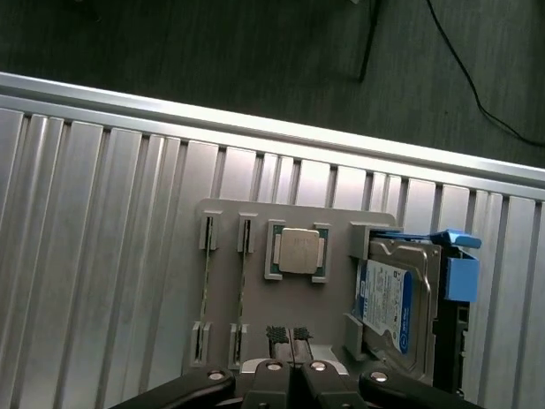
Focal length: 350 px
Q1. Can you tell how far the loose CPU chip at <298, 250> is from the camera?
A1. Estimated at 13 in.

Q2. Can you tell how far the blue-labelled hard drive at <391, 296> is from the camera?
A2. Estimated at 11 in.

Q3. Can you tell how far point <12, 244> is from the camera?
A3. Estimated at 14 in.

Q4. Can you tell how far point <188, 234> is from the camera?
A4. Estimated at 14 in.

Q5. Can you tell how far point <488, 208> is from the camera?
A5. Estimated at 15 in.

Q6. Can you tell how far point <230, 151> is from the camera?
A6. Estimated at 14 in.

